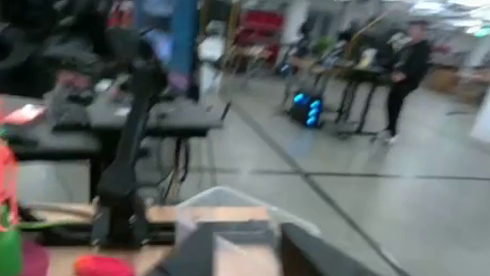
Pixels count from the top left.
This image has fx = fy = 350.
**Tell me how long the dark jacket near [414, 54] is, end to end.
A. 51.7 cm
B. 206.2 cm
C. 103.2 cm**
A.

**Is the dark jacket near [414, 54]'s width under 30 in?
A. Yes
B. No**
A.

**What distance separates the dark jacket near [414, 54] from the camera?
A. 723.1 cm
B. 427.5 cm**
B.

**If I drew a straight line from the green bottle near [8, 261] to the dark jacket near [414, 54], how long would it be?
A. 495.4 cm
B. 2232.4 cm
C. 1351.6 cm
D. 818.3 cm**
A.

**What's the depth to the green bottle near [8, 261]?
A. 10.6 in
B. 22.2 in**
B.

